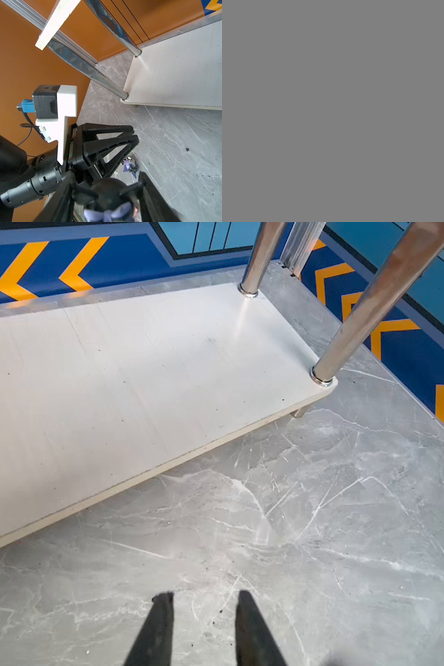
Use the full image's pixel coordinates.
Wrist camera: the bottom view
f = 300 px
Input: Lateral offset, tool tip to the legs at pixel (391,276)? Measure in centimeters.
Output: Approximately 17.0 centimeters right.
Input: Would the jaws have to travel up or down in the wrist-cam image to be aimed directly at the legs at pixel (391,276)?
Output: Up, as the camera sees it.
Input: How far to go forward till I'm level with the legs at pixel (391,276)? Measure in centimeters.
Output: 23.7 centimeters along the approach axis.
